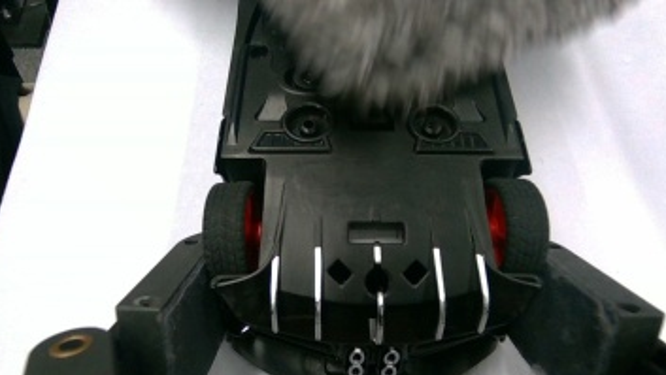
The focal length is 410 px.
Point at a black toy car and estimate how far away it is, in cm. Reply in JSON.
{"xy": [376, 230], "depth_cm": 7.3}
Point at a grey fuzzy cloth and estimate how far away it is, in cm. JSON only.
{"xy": [389, 51], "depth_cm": 8.3}
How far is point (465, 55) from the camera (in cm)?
8.8
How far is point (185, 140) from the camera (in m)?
0.124
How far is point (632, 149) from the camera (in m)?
0.130
